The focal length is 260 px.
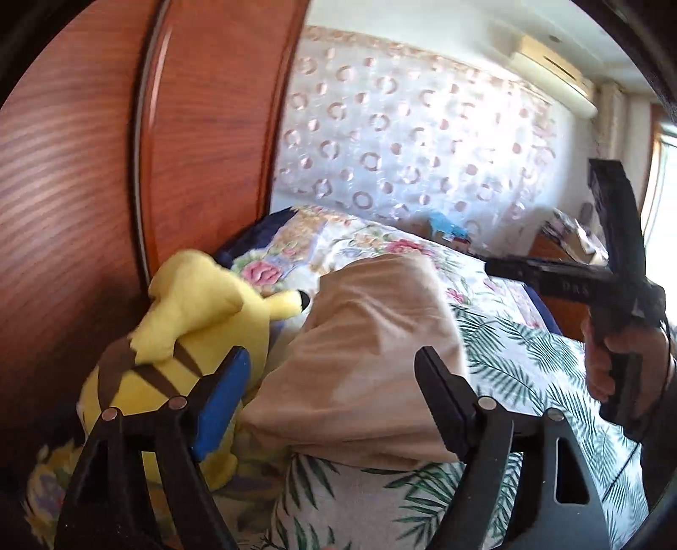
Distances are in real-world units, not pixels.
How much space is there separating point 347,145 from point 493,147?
1122mm

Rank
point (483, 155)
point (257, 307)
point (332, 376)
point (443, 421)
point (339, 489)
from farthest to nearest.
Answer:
point (483, 155) → point (257, 307) → point (332, 376) → point (339, 489) → point (443, 421)

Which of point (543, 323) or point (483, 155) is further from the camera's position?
point (483, 155)

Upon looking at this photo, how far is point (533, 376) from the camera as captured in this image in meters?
0.238

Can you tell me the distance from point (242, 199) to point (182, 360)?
2.562 ft

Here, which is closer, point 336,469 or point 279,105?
point 336,469

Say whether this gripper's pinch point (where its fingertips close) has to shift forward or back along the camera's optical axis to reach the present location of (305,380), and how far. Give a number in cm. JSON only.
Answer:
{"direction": "forward", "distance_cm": 5.2}

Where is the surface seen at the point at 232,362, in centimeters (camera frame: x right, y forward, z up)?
(-4.2, 10.3, -3.3)

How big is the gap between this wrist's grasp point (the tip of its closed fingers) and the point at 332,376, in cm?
5.8

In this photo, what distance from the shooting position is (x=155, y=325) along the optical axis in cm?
26.7

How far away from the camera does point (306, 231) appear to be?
102.7 cm

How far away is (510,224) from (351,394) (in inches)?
85.80

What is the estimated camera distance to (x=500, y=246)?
1.821 meters

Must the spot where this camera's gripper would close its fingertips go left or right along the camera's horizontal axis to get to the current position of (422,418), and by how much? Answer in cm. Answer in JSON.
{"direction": "right", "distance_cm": 5.8}

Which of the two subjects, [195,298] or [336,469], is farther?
[195,298]

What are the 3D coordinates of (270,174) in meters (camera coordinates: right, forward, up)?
(-0.272, 1.071, 0.485)

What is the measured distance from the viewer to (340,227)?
1.173m

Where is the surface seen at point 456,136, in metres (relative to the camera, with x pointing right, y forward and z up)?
(0.908, 1.530, 1.074)

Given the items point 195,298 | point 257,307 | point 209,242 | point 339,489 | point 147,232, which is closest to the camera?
point 339,489

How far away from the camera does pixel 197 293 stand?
1.062 ft

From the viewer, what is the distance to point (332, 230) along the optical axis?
113.0 cm

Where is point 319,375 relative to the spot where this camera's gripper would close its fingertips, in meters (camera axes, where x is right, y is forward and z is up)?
(-0.008, 0.052, -0.032)

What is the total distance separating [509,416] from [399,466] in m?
0.126

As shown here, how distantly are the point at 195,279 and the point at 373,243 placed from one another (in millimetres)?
914

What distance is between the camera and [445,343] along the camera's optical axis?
21.0cm

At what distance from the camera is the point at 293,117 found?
1.693 meters

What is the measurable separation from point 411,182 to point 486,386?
6.018 feet
